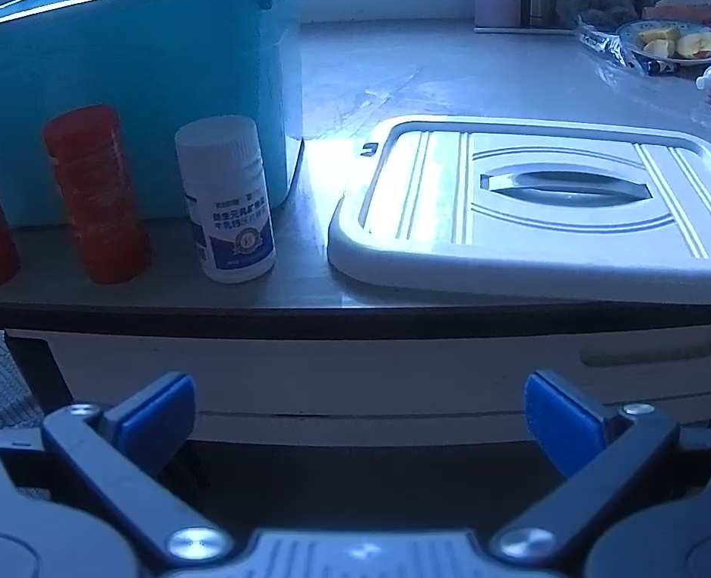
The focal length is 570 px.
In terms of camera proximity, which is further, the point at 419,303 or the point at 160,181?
the point at 160,181

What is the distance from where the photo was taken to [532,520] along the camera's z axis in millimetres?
62

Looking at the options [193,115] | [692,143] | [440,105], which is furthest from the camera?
[440,105]

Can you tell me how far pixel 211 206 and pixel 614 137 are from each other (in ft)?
1.20

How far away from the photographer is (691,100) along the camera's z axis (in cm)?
59.1

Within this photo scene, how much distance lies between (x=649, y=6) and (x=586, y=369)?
2.775 ft

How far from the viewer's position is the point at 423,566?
5.3cm

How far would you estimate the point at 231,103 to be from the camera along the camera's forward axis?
351mm

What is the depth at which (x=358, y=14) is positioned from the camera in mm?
1010

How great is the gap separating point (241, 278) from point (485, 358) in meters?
0.17

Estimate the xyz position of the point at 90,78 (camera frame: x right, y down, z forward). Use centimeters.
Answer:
(-17.9, -13.7, 33.0)

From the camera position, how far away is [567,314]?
0.32m

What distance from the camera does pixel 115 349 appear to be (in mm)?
402

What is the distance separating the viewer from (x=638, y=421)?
85 millimetres

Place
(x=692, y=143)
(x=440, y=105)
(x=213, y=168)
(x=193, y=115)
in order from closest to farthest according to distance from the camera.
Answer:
(x=213, y=168) < (x=193, y=115) < (x=692, y=143) < (x=440, y=105)

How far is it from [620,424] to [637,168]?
0.40 m

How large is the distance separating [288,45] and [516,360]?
10.80 inches

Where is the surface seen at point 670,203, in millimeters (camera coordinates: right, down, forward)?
(235, -61, 373)

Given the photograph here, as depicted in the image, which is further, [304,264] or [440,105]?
[440,105]

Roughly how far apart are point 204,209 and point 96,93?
0.407ft

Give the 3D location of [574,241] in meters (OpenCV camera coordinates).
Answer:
(0.140, -0.029, 0.342)

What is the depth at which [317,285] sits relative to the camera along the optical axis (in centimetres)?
34.5

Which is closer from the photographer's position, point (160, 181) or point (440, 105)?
point (160, 181)
